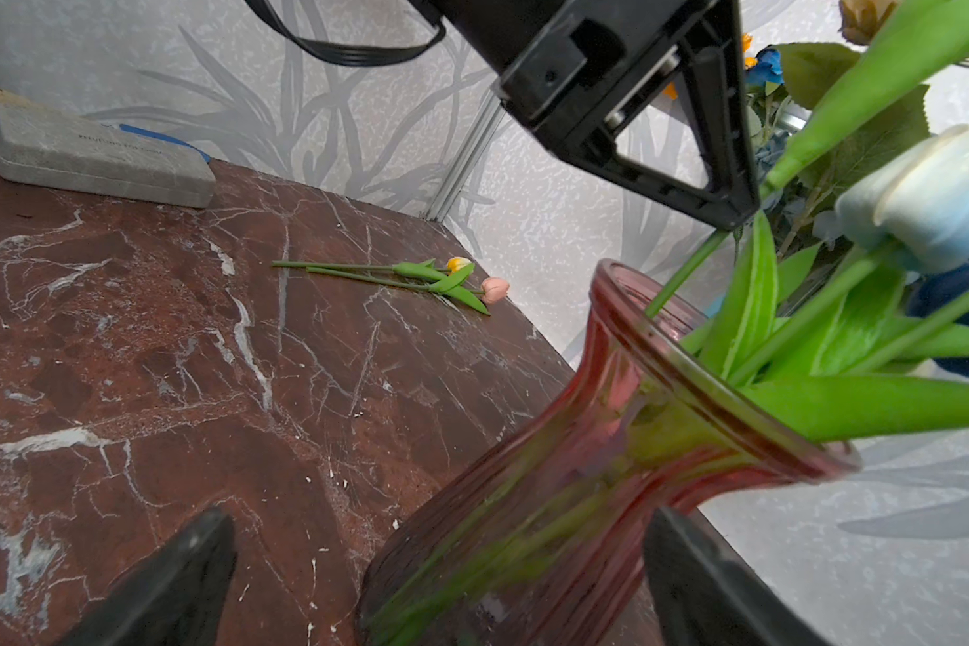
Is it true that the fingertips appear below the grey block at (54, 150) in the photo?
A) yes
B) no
A) yes
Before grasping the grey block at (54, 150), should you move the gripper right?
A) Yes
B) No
B) No
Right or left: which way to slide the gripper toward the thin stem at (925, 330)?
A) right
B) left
A) right
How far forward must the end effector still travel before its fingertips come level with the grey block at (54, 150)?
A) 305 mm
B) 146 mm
A) 305 mm
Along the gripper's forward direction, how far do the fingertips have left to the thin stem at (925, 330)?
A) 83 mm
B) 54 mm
B) 54 mm
